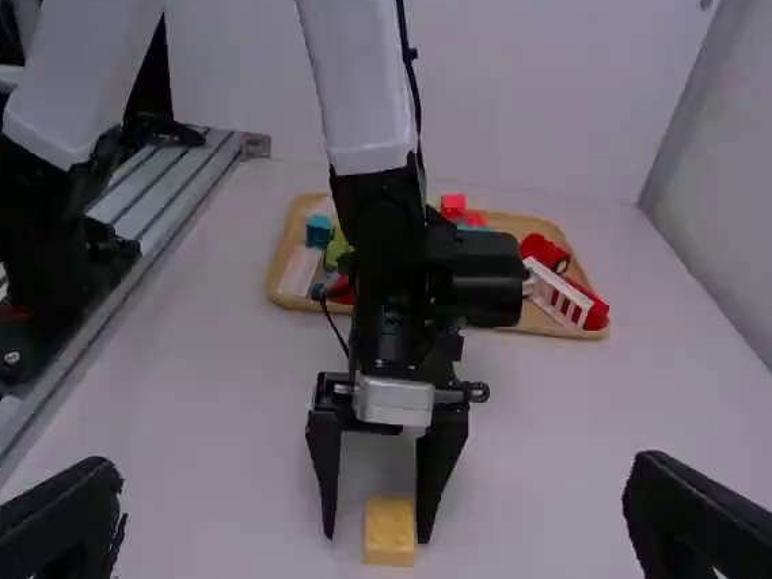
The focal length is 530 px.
(1) Is the yellow block at (x=390, y=517) beyond where the jaws end up after a 3.9 inches advance along their pointing direction? Answer in JSON.
Solution: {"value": true}
(2) Need to know: does aligning with the yellow block at (x=390, y=517) require a leftward move of the jaws? Answer in JSON.
Solution: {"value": false}
(3) What's the image-vertical offset of the yellow block at (x=390, y=517) from the gripper's line in the wrist camera in inches? No need to be exact. Answer in JSON. Use signs: + is down.
Solution: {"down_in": 9}
